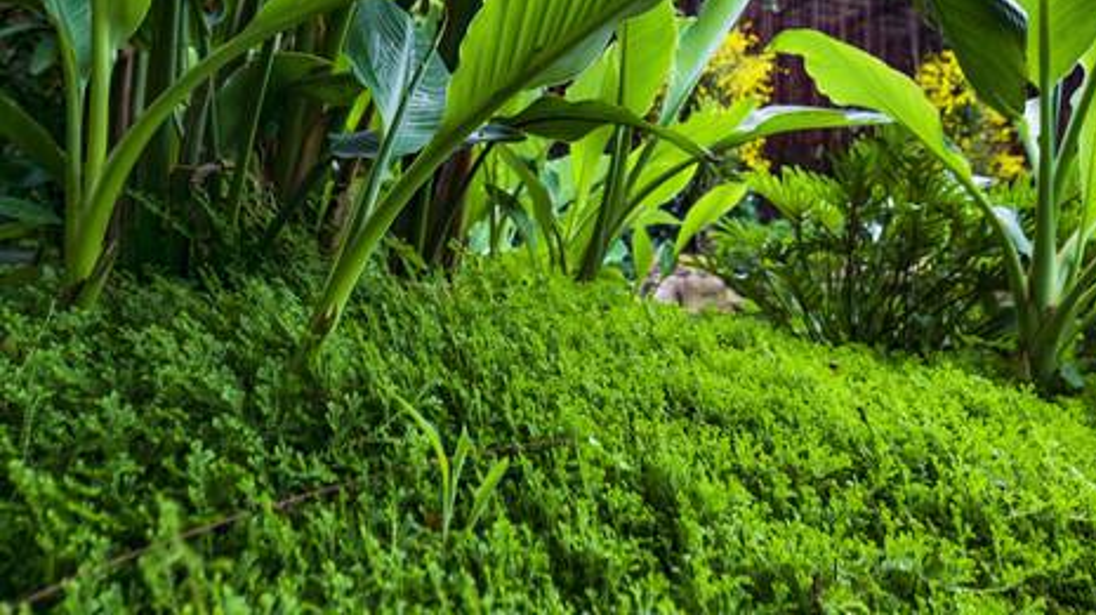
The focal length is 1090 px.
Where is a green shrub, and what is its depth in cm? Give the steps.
Pixel: (868, 253)
Edge pixels: (717, 232), (1002, 269)
Span in the image = sqrt((1002 - 717)^2 + (269 - 232)^2) = 287 px
Real span ≈ 43.8 cm
Distance = focal length * real span / span in the image = 1090 * 43.8 / 287 = 166.3 cm
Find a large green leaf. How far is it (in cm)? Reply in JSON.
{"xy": [284, 17], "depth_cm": 110.9}
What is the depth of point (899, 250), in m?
1.645
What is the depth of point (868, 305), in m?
1.669
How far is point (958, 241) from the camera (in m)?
1.634
